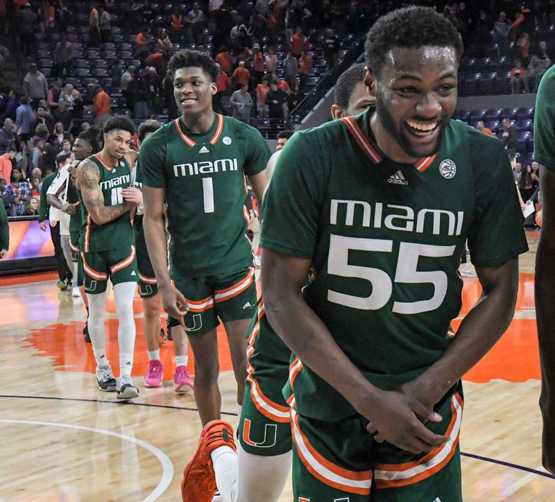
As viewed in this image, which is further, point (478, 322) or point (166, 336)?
point (166, 336)

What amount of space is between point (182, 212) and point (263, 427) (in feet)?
5.47

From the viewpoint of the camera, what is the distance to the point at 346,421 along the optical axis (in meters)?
1.96

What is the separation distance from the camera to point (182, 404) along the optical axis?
556 cm

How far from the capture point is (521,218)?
1.95 m

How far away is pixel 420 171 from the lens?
6.31 feet

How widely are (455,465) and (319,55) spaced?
2096 centimetres

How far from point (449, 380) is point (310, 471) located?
0.41m

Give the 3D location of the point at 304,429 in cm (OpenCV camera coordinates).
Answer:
(7, 44, 201)

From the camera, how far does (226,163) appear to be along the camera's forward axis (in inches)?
169

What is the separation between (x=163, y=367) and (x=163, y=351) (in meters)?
0.83

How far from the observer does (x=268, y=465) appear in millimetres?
2848

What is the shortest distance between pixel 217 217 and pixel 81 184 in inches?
86.8

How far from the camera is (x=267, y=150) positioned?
14.7ft

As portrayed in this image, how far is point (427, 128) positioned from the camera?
1779mm

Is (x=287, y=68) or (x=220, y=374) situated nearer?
(x=220, y=374)

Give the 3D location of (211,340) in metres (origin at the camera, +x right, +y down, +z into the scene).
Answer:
(-0.34, 0.46, 4.17)

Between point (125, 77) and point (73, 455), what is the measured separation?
14103 mm

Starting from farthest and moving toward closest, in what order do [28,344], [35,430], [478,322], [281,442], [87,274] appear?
1. [28,344]
2. [87,274]
3. [35,430]
4. [281,442]
5. [478,322]

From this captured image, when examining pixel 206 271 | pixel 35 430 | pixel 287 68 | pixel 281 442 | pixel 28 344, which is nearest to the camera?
pixel 281 442

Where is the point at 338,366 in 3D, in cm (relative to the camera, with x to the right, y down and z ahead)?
(14, 26, 184)

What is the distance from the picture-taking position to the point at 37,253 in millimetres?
13859

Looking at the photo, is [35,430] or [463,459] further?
[35,430]
